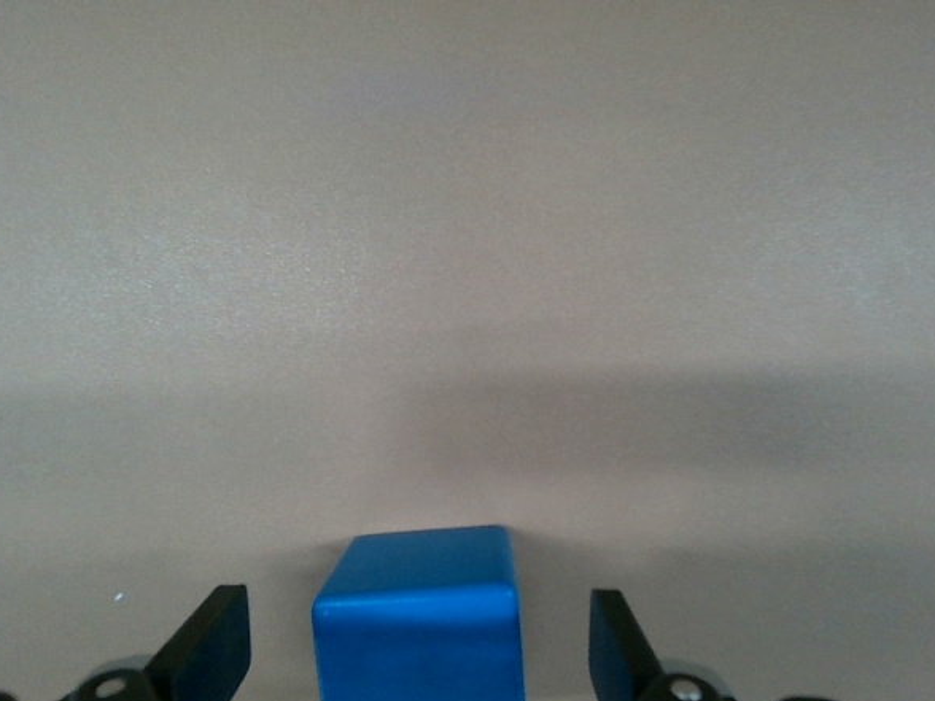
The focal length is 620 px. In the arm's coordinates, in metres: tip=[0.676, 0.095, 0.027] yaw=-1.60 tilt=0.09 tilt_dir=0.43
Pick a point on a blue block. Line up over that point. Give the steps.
Blue block: at (420, 641)
Spot straight below the gripper: (426, 607)
Gap right in the image ≈ 0.001 m
Gap up in the image ≈ -0.001 m
Image right, in the arm's axes = (cos(yaw), sin(yaw)) = (cos(-1.60), sin(-1.60)) = (-0.029, -1.000)
Image up, in the arm's axes = (-sin(yaw), cos(yaw)) = (1.000, -0.029)
Move = gap right × image right + gap up × image up = 0.001 × (-0.029, -1.000) + (-0.001) × (1.000, -0.029) = (-0.001, -0.001) m
Goal = tip + move = (0.676, 0.095) + (-0.001, -0.001) = (0.675, 0.094) m
Length of the move = √((-0.001)² + (-0.001)²) = 0.001 m
Lined up before moving (within 0.02 m)? 0.001 < 0.02, so yes
